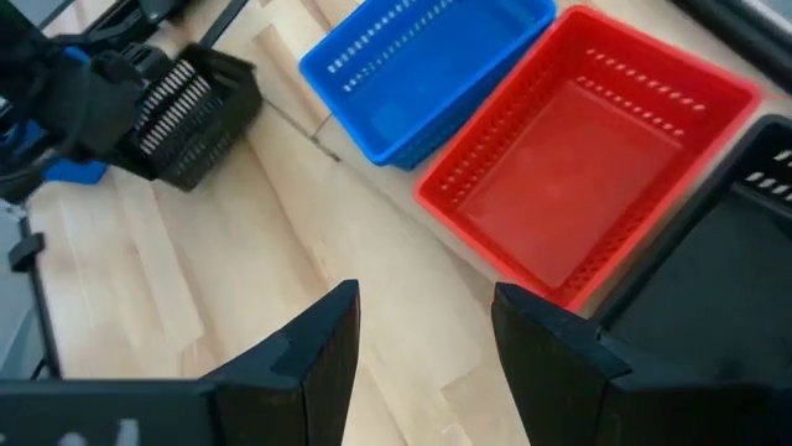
Q: Suppose a fan blew on the red basket at [600, 129] from the side that faces away from the centre of the picture. Which way would it get pushed, left or right?
A: Left.
Q: To blur out the red basket at [600, 129] for privacy, which half of the image can stay sharp, right or left?
A: Left.
